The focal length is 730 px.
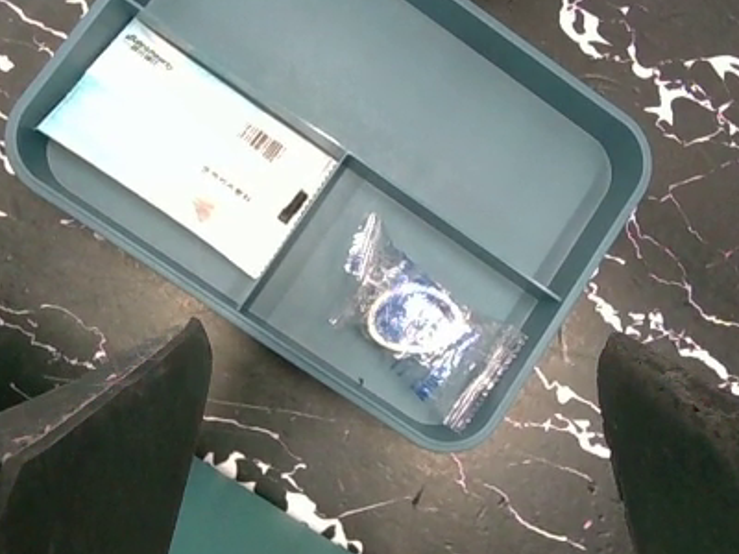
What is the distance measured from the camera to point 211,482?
0.880ft

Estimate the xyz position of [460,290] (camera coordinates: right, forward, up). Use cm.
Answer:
(3.9, 30.7, -0.6)

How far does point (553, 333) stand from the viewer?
0.284 meters

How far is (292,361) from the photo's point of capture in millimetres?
274

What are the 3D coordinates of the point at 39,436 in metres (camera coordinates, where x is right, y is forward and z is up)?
(-0.040, 0.091, -0.020)

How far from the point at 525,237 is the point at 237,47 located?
0.145 metres

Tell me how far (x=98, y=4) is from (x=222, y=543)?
19.4 centimetres

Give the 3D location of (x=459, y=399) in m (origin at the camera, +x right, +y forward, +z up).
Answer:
(0.036, 0.293, -0.049)

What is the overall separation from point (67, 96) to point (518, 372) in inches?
8.02

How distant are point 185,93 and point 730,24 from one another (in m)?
0.247

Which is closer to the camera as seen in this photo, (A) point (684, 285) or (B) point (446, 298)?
(B) point (446, 298)

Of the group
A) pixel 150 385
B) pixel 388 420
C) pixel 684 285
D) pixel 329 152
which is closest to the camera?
pixel 150 385

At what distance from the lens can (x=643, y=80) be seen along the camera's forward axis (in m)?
0.318

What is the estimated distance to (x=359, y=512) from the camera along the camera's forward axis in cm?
30.5

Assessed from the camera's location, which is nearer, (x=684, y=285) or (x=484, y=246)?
(x=484, y=246)

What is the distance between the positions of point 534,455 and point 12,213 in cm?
23.7

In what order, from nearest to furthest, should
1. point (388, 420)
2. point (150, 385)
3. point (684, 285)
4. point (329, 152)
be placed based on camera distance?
point (150, 385), point (388, 420), point (329, 152), point (684, 285)

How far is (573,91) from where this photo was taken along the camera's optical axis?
289 millimetres

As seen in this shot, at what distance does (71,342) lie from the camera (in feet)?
0.964

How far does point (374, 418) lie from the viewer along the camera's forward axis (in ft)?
1.002

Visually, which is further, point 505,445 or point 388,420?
point 505,445

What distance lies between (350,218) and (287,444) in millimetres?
96

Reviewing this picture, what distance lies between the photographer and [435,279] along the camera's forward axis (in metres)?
0.306
